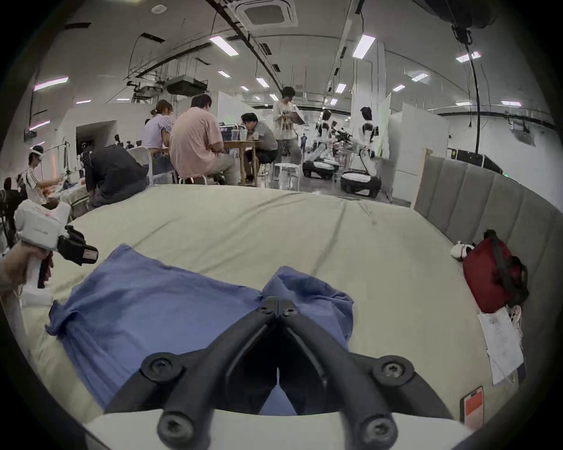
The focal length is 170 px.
The range from the camera to the surface at x=206, y=251 is 38.7 cm.
Looking through the camera, the surface at x=164, y=317 is about 20.4 cm away.
The surface at x=187, y=152 sits 119.3 cm from the camera.
Taking the surface at x=160, y=337 as the reference, the surface at x=404, y=202 is farther away by 230.4 cm.
The surface at x=254, y=286 is at a depth of 30.6 cm.
A straight line from the surface at x=164, y=317 to the surface at x=206, y=251 would be 20.3 cm long.
